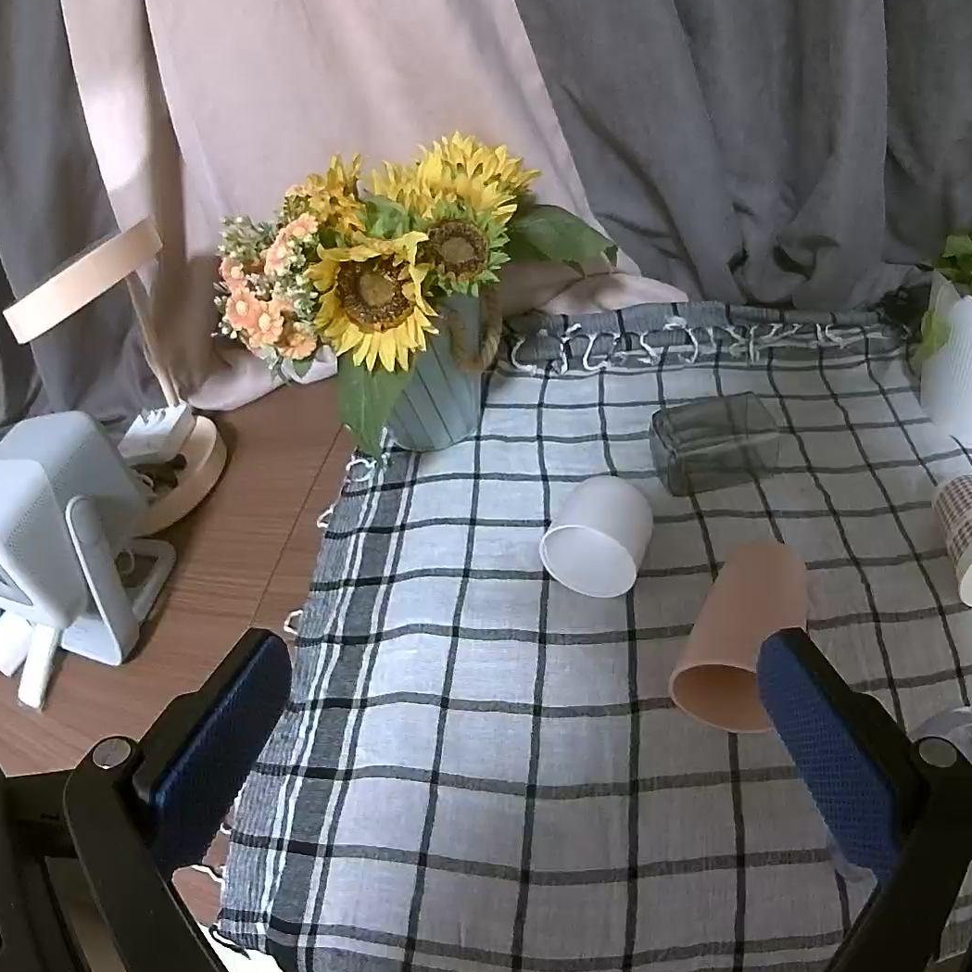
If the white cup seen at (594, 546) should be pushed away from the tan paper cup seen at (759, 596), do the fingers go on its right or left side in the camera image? Right
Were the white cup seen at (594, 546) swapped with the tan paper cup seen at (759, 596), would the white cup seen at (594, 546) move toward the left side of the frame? No
